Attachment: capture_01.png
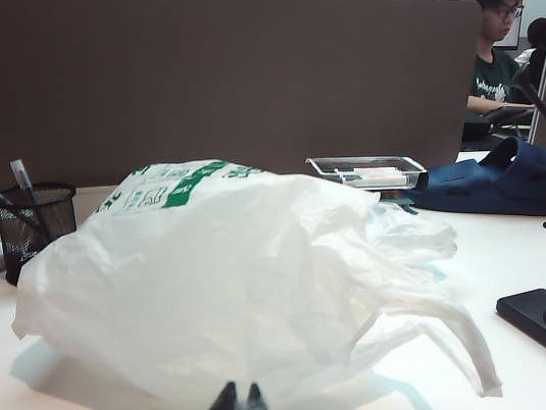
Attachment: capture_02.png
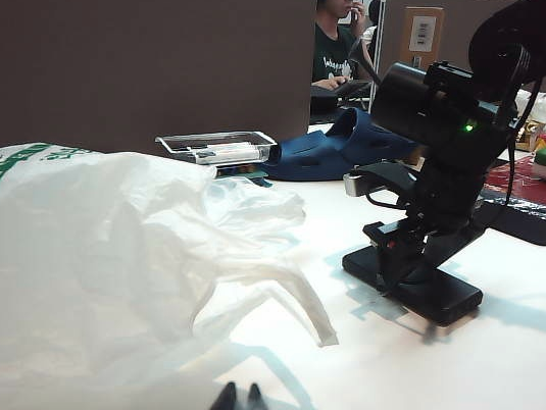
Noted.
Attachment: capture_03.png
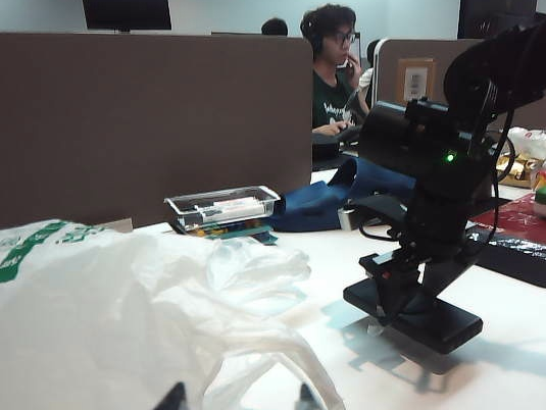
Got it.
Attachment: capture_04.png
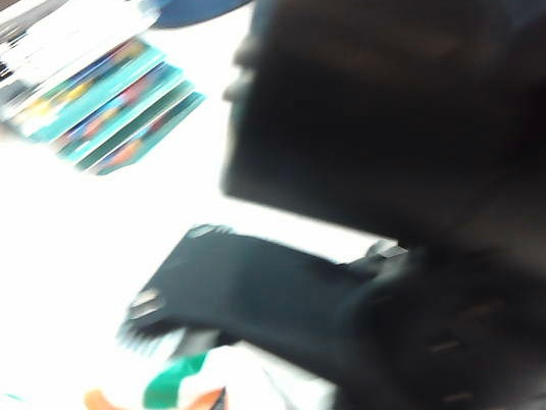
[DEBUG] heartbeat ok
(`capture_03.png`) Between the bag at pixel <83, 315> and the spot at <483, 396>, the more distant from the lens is the spot at <483, 396>.
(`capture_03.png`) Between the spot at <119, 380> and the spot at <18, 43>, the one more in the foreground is the spot at <119, 380>.
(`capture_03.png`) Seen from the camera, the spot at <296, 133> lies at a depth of 0.979 meters.
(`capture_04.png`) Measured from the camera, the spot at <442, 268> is 0.114 meters away.
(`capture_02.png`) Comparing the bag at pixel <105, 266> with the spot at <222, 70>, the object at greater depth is the spot at <222, 70>.
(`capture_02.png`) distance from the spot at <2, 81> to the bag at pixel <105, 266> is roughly 0.484 meters
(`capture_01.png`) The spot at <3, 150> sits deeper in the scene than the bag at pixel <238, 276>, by 0.349 meters.
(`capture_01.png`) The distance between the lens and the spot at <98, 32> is 0.666 meters.
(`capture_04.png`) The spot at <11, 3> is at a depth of 0.471 meters.
